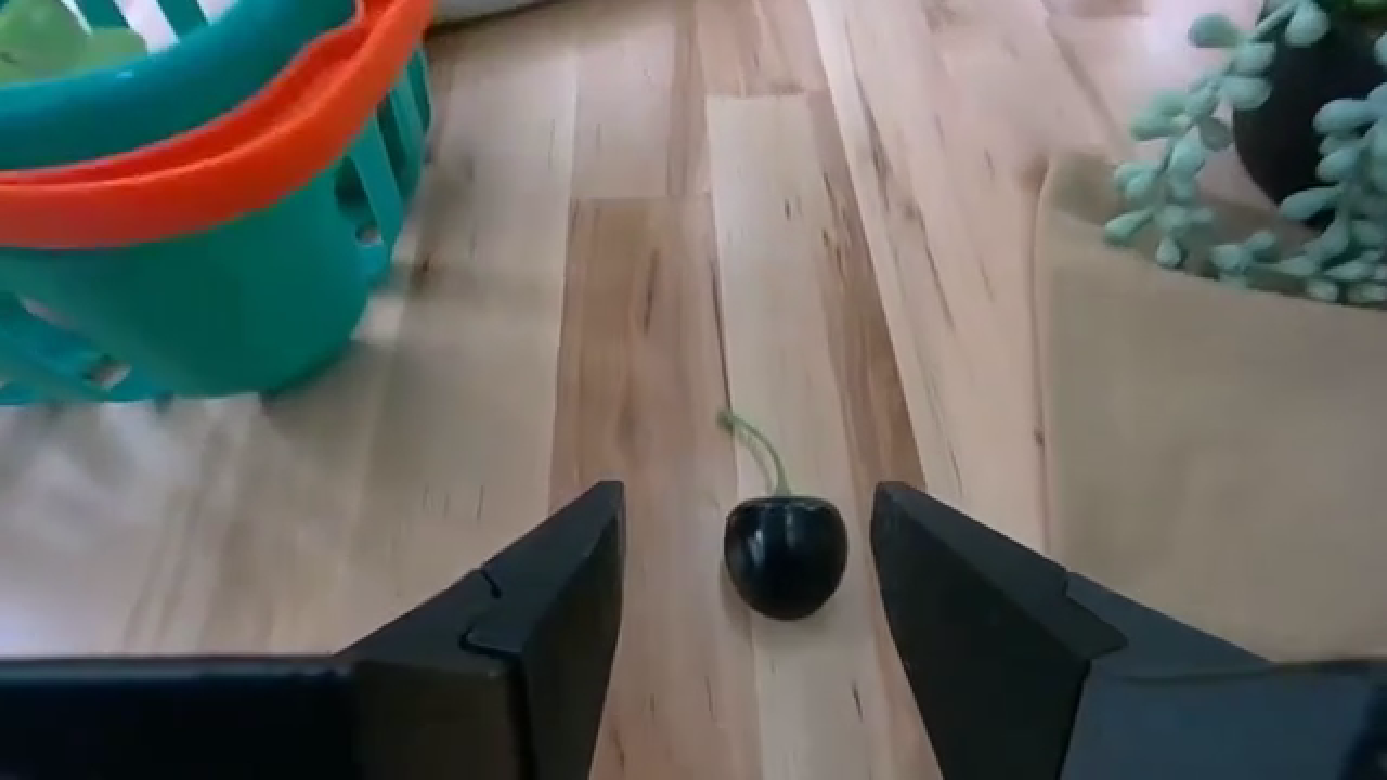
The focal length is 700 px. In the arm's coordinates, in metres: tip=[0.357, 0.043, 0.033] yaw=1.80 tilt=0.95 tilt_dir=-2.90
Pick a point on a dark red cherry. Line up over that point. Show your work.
Dark red cherry: at (785, 555)
Where the gripper would land: (753, 593)
Error right in the picture ~ 0.006 m
Error up in the picture ~ 0.006 m
Picture right, in the arm's axes = (cos(yaw), sin(yaw)) = (cos(1.80), sin(1.80)) = (-0.227, 0.974)
Picture up, in the arm's axes = (-sin(yaw), cos(yaw)) = (-0.974, -0.227)
Move = error right * picture right + error up * picture up = 0.006 * (-0.227, 0.974) + 0.006 * (-0.974, -0.227) = (-0.007, 0.004) m
Goal = tip + move = (0.357, 0.043) + (-0.007, 0.004) = (0.350, 0.047) m
Distance to move = sqrt((-0.007)**2 + 0.004**2) = 0.008 m
Already lined up (within 0.02 m)? 0.008 < 0.02, so yes
